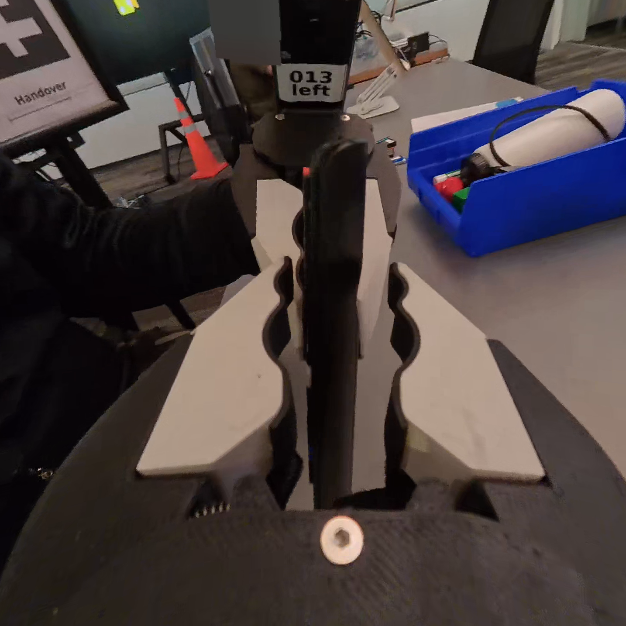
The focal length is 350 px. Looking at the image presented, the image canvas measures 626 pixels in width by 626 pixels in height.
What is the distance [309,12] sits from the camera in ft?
0.510

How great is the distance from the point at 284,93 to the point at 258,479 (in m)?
0.214

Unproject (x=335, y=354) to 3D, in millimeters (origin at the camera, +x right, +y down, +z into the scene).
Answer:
(9, 16, 137)

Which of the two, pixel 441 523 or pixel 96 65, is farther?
pixel 96 65

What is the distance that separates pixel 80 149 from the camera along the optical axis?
14.171ft

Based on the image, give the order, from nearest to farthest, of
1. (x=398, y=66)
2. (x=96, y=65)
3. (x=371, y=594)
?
(x=371, y=594) < (x=96, y=65) < (x=398, y=66)

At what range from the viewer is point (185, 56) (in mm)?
3167

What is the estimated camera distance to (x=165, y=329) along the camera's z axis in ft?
1.690

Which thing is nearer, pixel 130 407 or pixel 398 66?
pixel 130 407

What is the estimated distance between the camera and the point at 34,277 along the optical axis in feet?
1.130

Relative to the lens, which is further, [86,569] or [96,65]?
[96,65]

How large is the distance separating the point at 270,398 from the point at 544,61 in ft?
16.366

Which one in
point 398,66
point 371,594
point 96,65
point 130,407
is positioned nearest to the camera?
point 371,594

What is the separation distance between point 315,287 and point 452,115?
97.8 cm

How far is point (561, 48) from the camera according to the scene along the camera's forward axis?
364.8 cm

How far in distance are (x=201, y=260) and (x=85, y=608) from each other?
0.328m

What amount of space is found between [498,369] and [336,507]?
12.4 centimetres

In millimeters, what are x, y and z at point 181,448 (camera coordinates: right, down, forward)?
(-24, 25, 69)

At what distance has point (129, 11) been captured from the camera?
9.753ft

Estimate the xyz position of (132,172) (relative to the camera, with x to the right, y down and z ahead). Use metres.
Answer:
(-2.115, -1.674, 4.298)

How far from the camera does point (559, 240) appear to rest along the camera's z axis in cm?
38.6

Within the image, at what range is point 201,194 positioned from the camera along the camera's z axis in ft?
1.090

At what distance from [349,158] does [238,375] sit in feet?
0.232
